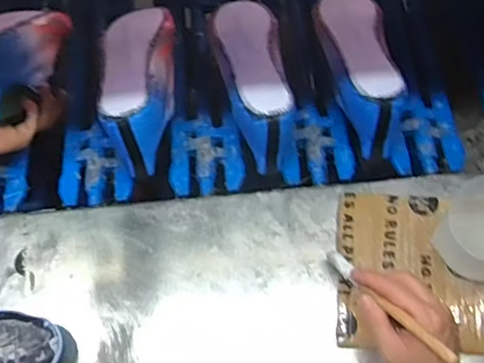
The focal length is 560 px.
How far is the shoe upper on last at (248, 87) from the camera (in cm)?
69.7
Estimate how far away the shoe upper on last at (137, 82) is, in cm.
71.1
